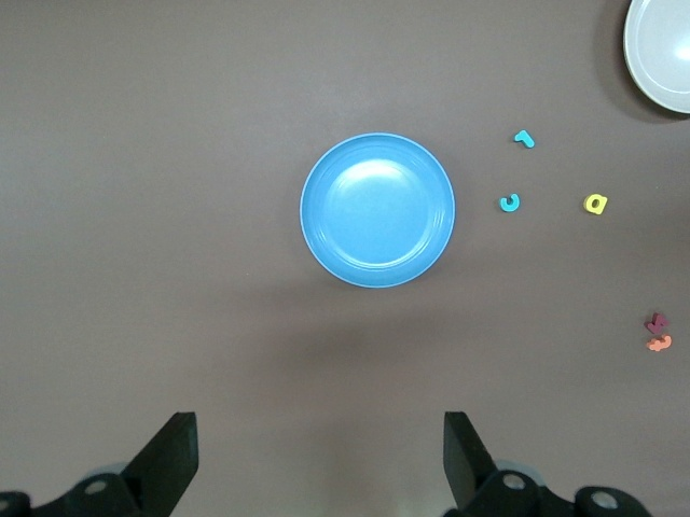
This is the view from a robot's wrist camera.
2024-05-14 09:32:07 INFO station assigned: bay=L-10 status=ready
Estimate the distance from the camera to the spot at pixel (181,397). (Unit: inches) Answer: approx. 23.9 inches
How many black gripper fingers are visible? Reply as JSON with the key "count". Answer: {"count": 2}
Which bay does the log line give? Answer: L-10
Let me know the depth of the spot at pixel (479,349). (Unit: inches) Answer: approx. 23.3 inches
Tell me the distance from the camera to the blue plate near (377,211). (Unit: inches) Answer: approx. 21.6 inches
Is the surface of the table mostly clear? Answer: Yes, mostly clear.
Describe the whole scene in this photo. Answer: A round blue plate lies on a plain grey-brown surface, with part of a white plate at the top right corner. Five small colourful pieces, some shaped like letters or numbers, are scattered on the right side. Two black gripper fingers reach in from the bottom edge.
The spot at pixel (278,255) — depth, in inches? Answer: approx. 22.3 inches
